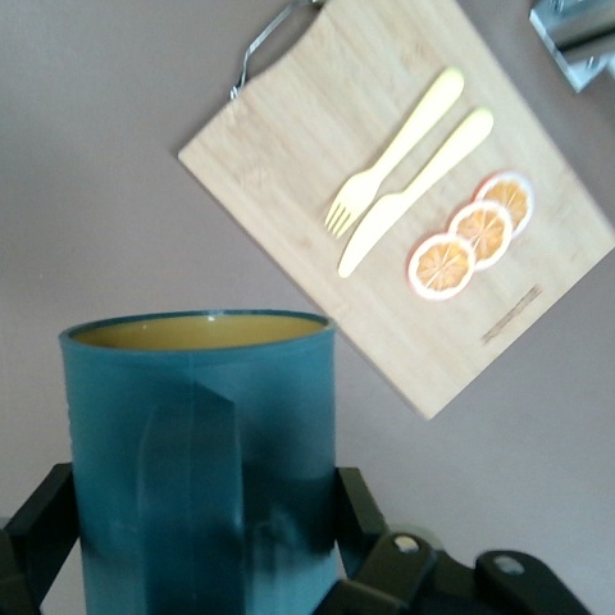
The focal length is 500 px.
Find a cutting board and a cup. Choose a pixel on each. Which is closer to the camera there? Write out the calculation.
Cutting board: at (318, 115), depth ~ 38.6 cm
Cup: at (201, 410), depth ~ 10.4 cm
Depths: 10.4 < 38.6
Closer to the camera: cup
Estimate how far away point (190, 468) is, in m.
0.10
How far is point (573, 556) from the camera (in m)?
0.55
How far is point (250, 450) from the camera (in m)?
0.11
